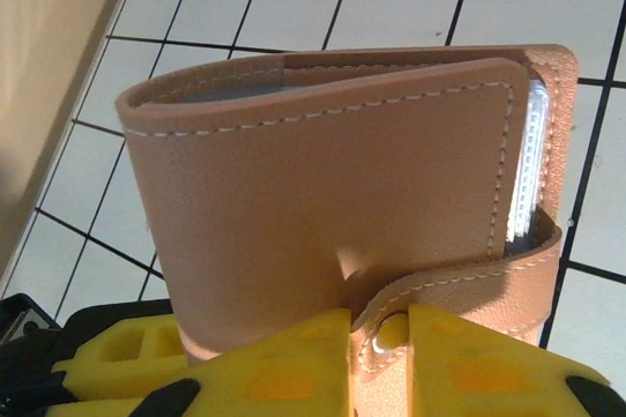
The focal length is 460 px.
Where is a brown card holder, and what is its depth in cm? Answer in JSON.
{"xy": [355, 188], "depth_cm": 7.6}
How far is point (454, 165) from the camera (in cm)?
7.9
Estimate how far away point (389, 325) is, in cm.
8.6
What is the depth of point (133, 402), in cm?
10.0
